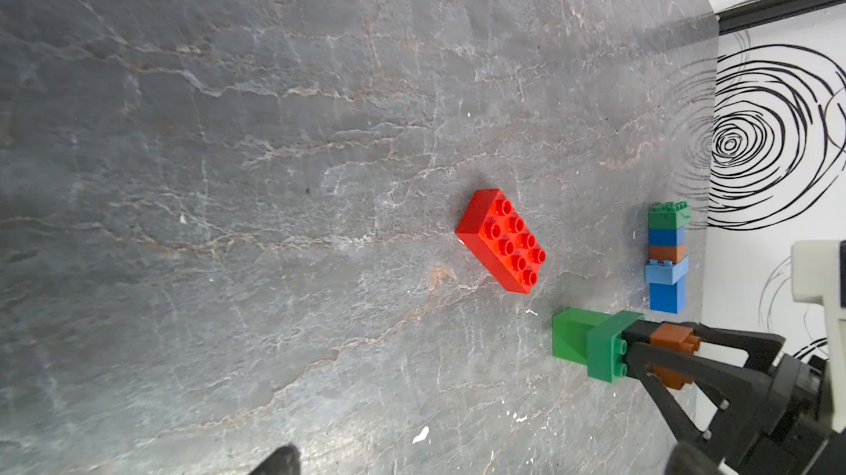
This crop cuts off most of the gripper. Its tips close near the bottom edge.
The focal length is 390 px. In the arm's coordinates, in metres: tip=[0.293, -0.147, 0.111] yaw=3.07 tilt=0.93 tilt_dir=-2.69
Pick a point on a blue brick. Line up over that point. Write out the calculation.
Blue brick: at (664, 272)
Spot straight below the gripper: (292, 361)
Gap right in the picture ≈ 0.415 m
Gap up in the picture ≈ -0.005 m (measured parallel to the ground, though from here the point appears above the landing spot)
Picture right, in the arm's axes = (cos(yaw), sin(yaw)) = (cos(3.07), sin(3.07)) = (-0.997, 0.072)
Picture up, in the arm's axes = (-sin(yaw), cos(yaw)) = (-0.072, -0.997)
Move = gap right * picture right + gap up * picture up = 0.415 * (-0.997, 0.072) + (-0.005) * (-0.072, -0.997) = (-0.413, 0.035) m
Goal = tip + move = (0.293, -0.147) + (-0.413, 0.035) = (-0.120, -0.112) m
Distance to move = sqrt((-0.413)^2 + 0.035^2) = 0.414 m
Lined up before the move (within 0.02 m)? 0.414 >= 0.02, so no
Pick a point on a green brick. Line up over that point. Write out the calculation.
Green brick: at (667, 216)
Spot straight below the gripper: (292, 361)
Gap right in the picture ≈ 0.421 m
Gap up in the picture ≈ 0.055 m
Picture right, in the arm's axes = (cos(yaw), sin(yaw)) = (cos(3.07), sin(3.07)) = (-0.997, 0.072)
Picture up, in the arm's axes = (-sin(yaw), cos(yaw)) = (-0.072, -0.997)
Move = gap right * picture right + gap up * picture up = 0.421 * (-0.997, 0.072) + 0.055 * (-0.072, -0.997) = (-0.424, -0.025) m
Goal = tip + move = (0.293, -0.147) + (-0.424, -0.025) = (-0.131, -0.172) m
Distance to move = sqrt((-0.424)^2 + (-0.025)^2) = 0.425 m
Lined up before the move (within 0.02 m)? 0.425 >= 0.02, so no
